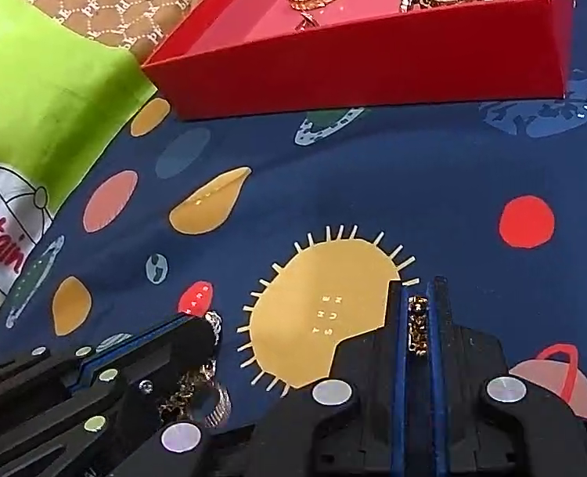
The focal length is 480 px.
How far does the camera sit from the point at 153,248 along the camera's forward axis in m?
0.25

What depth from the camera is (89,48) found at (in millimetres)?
363

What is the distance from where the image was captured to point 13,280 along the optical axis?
0.34m

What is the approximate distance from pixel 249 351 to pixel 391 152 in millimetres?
101

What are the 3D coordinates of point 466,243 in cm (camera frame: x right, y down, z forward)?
(5.9, 0.2, 16.0)

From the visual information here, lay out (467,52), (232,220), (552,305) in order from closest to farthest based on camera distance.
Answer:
(552,305), (467,52), (232,220)

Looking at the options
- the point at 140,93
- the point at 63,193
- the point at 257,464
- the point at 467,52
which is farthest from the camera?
the point at 140,93

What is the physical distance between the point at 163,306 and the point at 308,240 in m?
0.08

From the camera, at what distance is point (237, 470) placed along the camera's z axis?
0.07 metres

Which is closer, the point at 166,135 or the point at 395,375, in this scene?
the point at 395,375

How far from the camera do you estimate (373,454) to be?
0.07m

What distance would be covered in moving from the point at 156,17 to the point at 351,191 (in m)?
0.30

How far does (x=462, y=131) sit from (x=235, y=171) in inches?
4.66

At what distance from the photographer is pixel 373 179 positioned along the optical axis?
198mm

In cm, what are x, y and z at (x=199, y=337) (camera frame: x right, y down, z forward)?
(-3.7, 3.8, 18.1)

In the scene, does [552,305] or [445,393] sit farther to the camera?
[552,305]

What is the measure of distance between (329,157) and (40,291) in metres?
0.21

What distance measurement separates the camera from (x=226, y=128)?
281mm

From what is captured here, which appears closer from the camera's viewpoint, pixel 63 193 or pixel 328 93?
pixel 328 93

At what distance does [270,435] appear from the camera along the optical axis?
7.4 centimetres

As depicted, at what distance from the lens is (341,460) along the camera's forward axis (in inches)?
2.87

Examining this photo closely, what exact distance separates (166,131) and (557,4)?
0.26 meters

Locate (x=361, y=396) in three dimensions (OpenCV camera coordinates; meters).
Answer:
(0.011, 0.028, 0.084)
